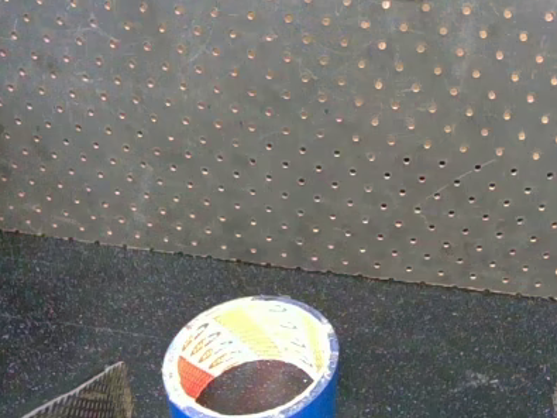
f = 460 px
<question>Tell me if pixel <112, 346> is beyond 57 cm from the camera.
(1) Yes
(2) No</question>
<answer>2</answer>
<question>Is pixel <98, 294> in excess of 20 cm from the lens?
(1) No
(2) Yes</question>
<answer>2</answer>
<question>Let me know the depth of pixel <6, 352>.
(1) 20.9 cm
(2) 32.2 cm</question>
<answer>2</answer>
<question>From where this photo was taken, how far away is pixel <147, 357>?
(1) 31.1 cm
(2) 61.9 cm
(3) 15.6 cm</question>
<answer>1</answer>
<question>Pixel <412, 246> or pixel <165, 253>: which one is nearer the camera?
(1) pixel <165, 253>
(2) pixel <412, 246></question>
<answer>2</answer>
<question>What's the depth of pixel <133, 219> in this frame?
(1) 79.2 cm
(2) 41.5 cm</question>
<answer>2</answer>
